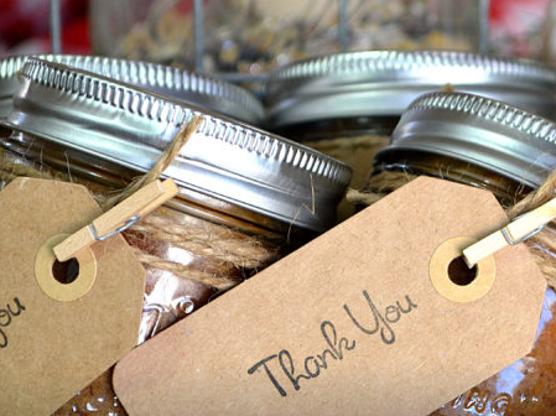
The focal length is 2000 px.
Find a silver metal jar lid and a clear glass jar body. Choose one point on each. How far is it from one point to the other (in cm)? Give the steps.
Silver metal jar lid: at (199, 160), depth ~ 42.6 cm
Clear glass jar body: at (160, 299), depth ~ 43.1 cm
Difference across the image ~ 3.1 cm
Depth difference = 43.1 - 42.6 = 0.5 cm
Distance = sqrt(difference across the image**2 + depth difference**2) = sqrt(3.1**2 + 0.5**2) = 3.1 cm
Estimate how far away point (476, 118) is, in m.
0.435
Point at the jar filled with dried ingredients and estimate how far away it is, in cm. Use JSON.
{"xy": [180, 234], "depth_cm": 43.1}
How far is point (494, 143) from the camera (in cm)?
43.4
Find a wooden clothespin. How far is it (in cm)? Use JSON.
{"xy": [118, 218], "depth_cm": 41.8}
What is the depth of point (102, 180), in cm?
43.7
